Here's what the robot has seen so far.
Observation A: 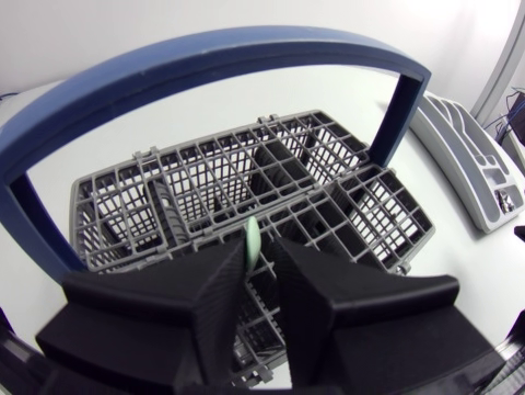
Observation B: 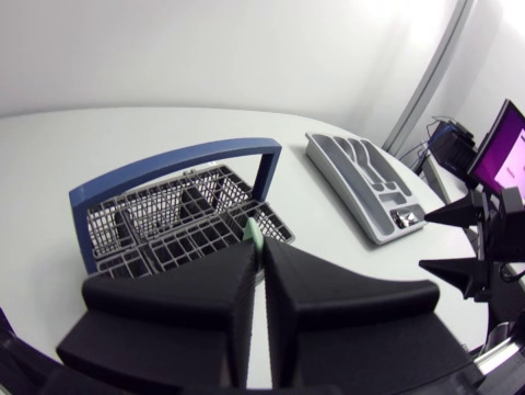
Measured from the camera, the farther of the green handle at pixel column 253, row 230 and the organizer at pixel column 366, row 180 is the organizer.
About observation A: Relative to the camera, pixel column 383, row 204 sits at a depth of 6.2 inches.
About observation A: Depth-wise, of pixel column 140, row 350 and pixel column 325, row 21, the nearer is pixel column 140, row 350.
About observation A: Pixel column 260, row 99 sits 16.8 inches from the camera.
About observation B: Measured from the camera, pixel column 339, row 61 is 31.2 inches away.
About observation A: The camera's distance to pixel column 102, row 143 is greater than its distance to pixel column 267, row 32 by 10.1 inches.
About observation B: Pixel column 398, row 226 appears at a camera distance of 21.6 inches.
